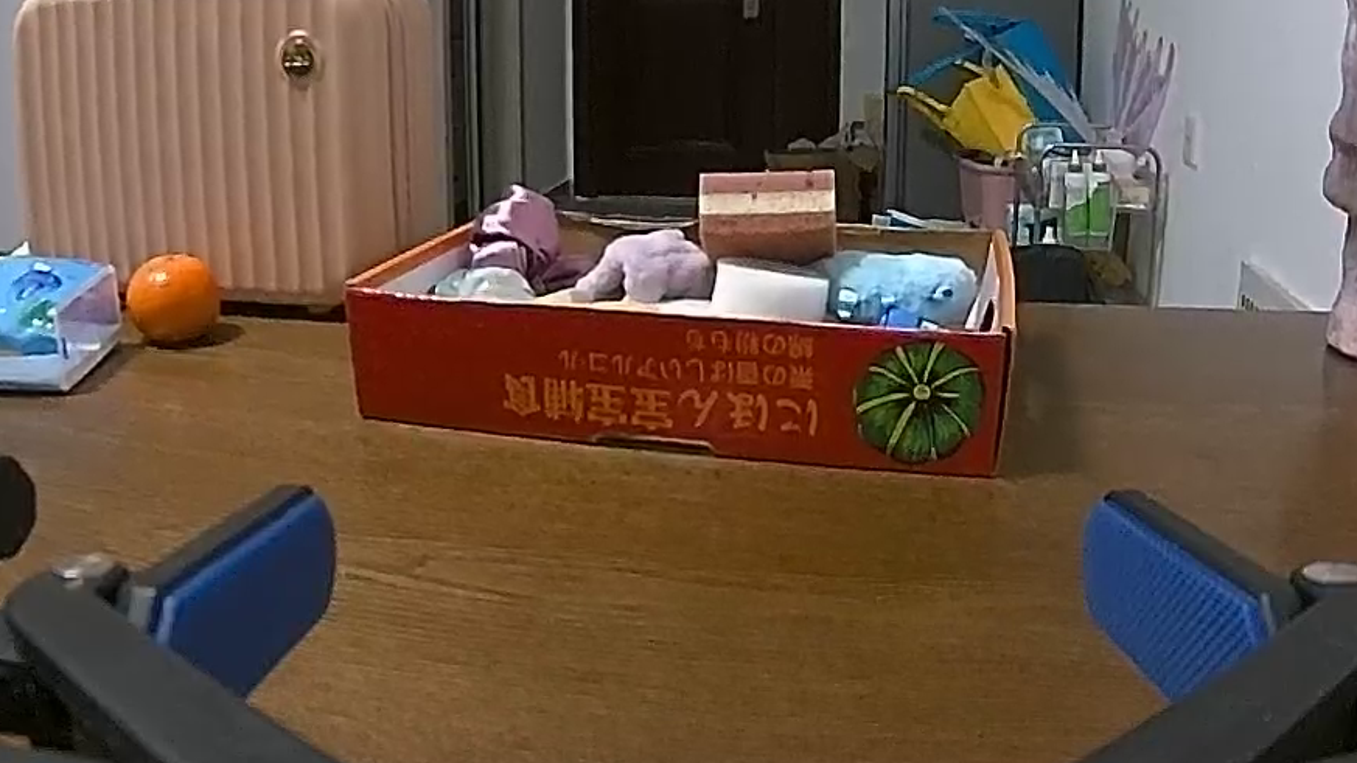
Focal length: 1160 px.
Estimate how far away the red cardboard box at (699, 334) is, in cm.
56.8
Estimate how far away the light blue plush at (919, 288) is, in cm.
61.6
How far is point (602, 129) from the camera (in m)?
5.221
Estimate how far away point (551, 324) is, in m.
0.545
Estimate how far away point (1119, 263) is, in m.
2.220
